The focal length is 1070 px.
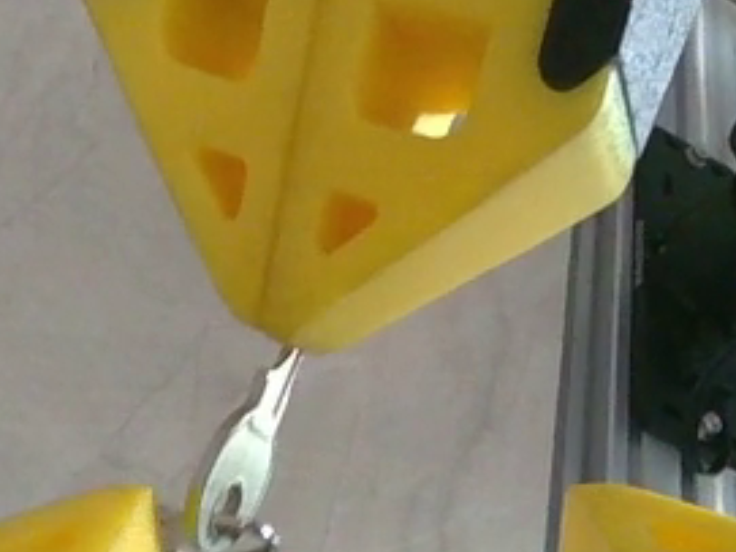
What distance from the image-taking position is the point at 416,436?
439 millimetres

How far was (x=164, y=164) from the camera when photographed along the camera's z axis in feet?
0.309

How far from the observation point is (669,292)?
0.544 meters

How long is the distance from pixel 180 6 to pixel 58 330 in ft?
1.011

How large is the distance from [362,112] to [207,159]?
1.5 cm

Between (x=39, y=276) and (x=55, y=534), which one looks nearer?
(x=55, y=534)

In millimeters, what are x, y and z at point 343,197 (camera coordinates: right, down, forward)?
(-2, -7, 89)

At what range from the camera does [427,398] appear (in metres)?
0.451

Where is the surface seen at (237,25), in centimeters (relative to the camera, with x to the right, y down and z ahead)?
(-1.2, -2.3, 9.7)

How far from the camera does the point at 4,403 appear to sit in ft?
1.184

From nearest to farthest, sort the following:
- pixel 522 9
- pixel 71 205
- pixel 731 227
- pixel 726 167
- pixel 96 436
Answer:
pixel 522 9
pixel 96 436
pixel 71 205
pixel 731 227
pixel 726 167

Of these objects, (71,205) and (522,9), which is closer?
(522,9)

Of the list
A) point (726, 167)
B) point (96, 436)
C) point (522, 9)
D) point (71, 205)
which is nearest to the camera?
point (522, 9)

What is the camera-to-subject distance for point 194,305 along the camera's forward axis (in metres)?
0.416

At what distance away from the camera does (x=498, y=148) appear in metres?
0.083

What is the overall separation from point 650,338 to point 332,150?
46.2cm

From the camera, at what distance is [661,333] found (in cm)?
53.1

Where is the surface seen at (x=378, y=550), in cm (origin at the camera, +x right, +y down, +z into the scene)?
(0.4, 9.9, 40.6)

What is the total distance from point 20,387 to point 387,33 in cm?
30.9

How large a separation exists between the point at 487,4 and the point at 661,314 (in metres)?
0.478

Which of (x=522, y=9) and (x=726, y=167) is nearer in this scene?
(x=522, y=9)

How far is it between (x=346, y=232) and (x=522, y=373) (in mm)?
400

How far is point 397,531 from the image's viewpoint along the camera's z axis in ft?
1.357
